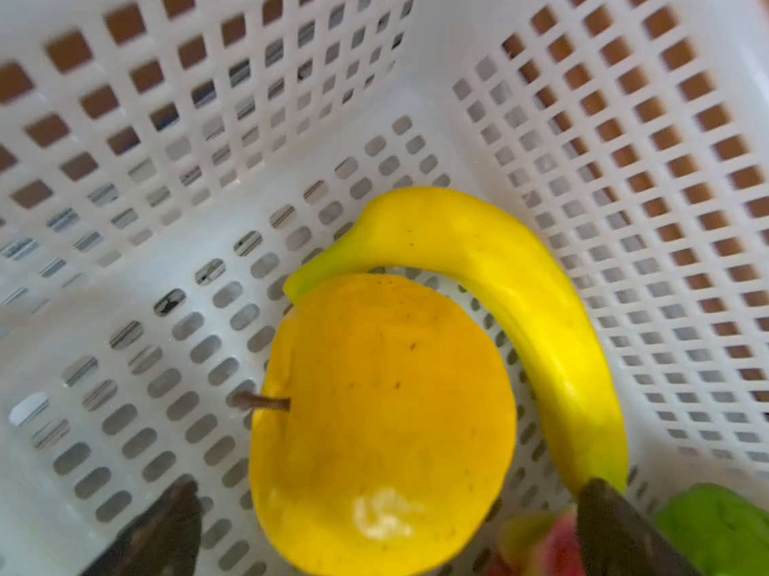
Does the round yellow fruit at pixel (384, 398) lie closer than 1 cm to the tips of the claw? No.
